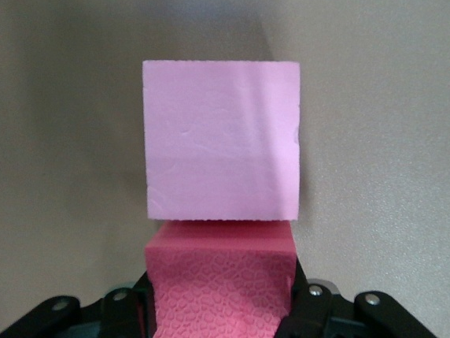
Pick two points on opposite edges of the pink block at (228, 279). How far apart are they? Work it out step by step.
Actual size ≈ 5.7 cm
Edge pixels: (150, 279), (293, 279)
Apparent size = 293 - 150 = 143 px
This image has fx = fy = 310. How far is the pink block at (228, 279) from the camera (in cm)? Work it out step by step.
Depth = focal length * actual size / apparent size = 310 * 5.7 / 143 = 12.4 cm
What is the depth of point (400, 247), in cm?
16.9
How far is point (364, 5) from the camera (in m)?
0.159
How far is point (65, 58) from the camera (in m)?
0.186
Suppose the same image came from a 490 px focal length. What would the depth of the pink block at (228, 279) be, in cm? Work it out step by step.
Depth = focal length * actual size / apparent size = 490 * 5.7 / 143 = 19.5 cm
